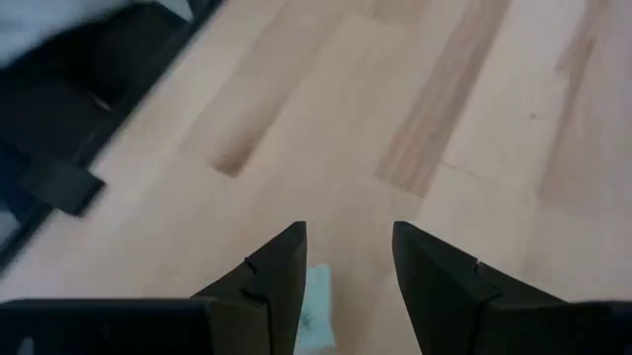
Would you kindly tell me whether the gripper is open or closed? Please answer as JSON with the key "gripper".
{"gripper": "open"}

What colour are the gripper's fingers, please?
Black

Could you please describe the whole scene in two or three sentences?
The photo looks down at a pale wooden surface with some darker brown planks. Two black gripper fingers reach in from the bottom, with a small, pale green and whitish item partly visible by the left finger. A blurry dark object sits in the upper left corner.

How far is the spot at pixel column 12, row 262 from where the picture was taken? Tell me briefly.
Somewhere near 17.6 centimetres.

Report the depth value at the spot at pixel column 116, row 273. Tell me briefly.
Somewhere near 16.4 centimetres.

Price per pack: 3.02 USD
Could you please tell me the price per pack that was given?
3.02 USD

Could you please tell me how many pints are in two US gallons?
16 US pints

